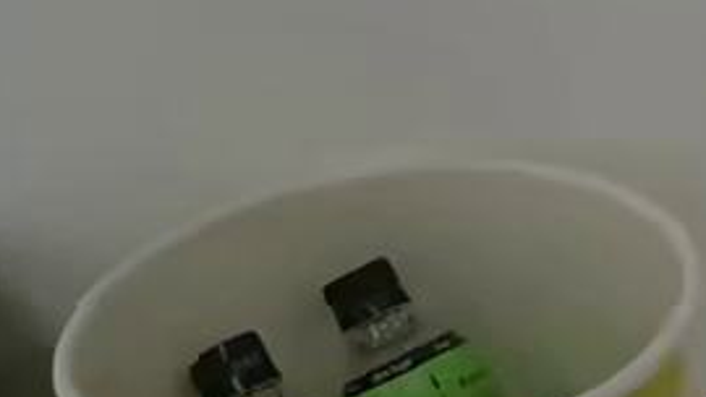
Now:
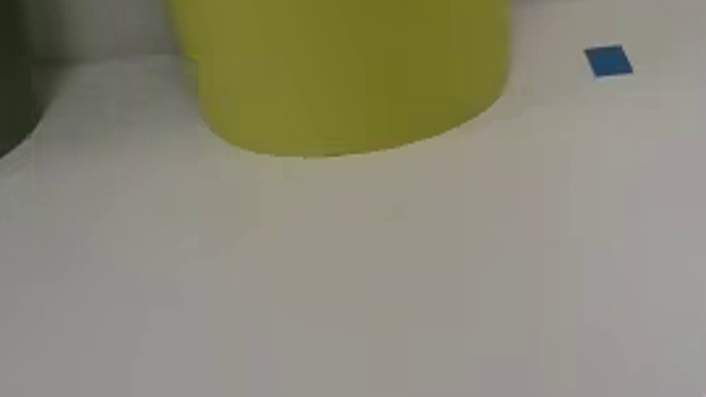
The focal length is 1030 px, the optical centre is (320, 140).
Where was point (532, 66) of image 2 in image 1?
out of view
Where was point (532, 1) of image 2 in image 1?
out of view
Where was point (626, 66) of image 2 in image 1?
out of view
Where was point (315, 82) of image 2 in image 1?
out of view
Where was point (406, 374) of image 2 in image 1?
out of view
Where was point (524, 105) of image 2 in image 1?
out of view
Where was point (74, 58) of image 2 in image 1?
out of view
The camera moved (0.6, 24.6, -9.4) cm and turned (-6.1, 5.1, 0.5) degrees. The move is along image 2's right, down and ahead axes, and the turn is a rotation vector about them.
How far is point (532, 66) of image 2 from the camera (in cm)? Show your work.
Match in image 1: out of view, so can't triangulate
Depth by eye ≈ 53.0 cm
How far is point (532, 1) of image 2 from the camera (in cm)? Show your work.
Match in image 1: out of view, so can't triangulate
Depth by eye ≈ 62.2 cm
